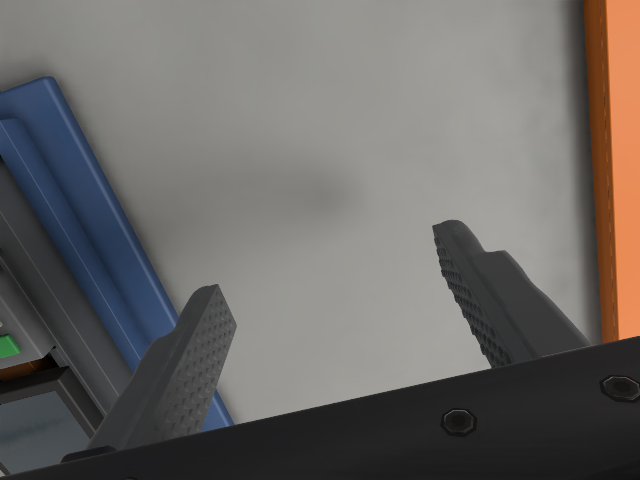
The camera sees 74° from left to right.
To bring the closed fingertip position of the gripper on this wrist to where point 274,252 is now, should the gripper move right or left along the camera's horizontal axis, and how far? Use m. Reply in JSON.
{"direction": "left", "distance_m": 0.026}

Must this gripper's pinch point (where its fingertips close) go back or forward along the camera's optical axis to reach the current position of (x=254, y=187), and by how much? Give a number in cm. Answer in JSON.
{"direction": "forward", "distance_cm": 4.7}

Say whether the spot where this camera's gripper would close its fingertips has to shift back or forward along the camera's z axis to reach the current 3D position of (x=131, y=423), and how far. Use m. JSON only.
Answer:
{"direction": "back", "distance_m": 0.058}

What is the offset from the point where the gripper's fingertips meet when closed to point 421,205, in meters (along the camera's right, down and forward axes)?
(0.046, -0.031, 0.050)

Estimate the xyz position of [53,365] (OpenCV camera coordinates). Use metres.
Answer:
(-0.135, 0.063, 0.214)

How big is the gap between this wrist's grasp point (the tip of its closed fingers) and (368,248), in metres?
0.064

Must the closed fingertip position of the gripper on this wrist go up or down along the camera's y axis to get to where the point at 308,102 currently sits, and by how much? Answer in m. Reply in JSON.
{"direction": "up", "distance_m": 0.075}

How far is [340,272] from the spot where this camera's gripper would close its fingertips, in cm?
6.6

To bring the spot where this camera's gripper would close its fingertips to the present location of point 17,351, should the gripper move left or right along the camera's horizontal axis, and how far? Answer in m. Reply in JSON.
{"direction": "left", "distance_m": 0.133}

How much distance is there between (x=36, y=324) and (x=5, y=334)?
0.011 m

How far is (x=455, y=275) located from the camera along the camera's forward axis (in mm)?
120

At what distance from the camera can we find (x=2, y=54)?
0.592 ft

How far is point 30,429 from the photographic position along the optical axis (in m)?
0.203

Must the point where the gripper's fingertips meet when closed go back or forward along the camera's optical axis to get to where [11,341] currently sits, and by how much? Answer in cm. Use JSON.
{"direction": "forward", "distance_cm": 2.5}

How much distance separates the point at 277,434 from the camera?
6.4 cm

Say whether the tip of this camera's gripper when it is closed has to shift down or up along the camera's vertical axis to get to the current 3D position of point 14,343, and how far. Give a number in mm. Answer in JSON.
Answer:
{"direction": "down", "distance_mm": 30}

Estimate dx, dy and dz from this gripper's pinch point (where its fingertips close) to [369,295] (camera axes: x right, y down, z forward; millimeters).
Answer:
(23, 16, 70)

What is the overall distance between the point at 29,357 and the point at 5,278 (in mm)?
36

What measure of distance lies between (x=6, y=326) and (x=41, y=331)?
1.3cm

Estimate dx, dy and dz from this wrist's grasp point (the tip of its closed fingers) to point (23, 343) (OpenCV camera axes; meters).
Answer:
(-0.131, 0.031, 0.027)
